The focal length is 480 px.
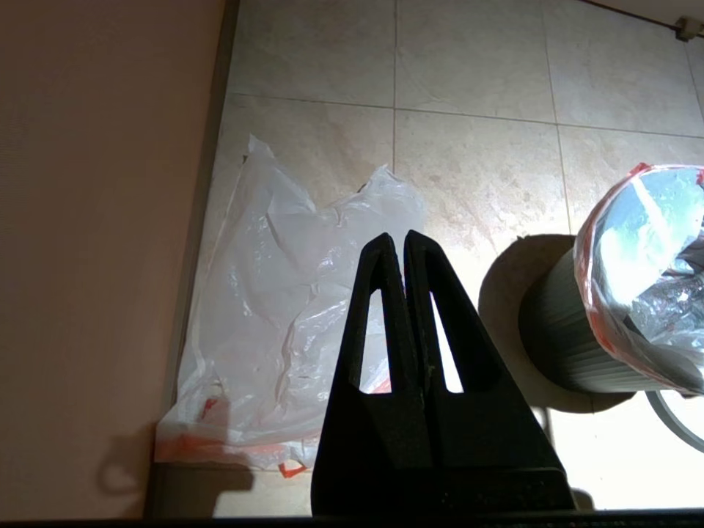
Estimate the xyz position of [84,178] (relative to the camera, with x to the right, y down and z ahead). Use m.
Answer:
(-0.190, -0.060, 0.340)

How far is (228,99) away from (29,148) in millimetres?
584

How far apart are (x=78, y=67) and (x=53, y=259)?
12.9 centimetres

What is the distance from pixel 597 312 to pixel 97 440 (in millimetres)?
469

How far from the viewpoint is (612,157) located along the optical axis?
34.51 inches

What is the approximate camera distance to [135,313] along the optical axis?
454mm

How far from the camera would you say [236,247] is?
1.876ft

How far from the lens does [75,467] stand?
360mm

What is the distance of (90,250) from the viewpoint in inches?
13.96

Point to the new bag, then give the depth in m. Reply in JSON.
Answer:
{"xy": [277, 314], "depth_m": 0.543}

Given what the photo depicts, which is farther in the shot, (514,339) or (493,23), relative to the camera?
(493,23)

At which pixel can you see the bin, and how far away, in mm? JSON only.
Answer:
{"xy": [562, 338], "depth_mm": 623}

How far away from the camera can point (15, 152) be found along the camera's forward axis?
0.261 meters

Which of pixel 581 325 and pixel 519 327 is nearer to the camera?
pixel 581 325

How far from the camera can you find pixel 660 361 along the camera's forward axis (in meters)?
0.448

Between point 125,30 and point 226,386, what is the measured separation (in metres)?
0.373

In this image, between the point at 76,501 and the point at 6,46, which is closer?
the point at 6,46

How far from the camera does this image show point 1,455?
0.884 feet

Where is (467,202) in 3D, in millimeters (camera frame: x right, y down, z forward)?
(193, -103, 811)
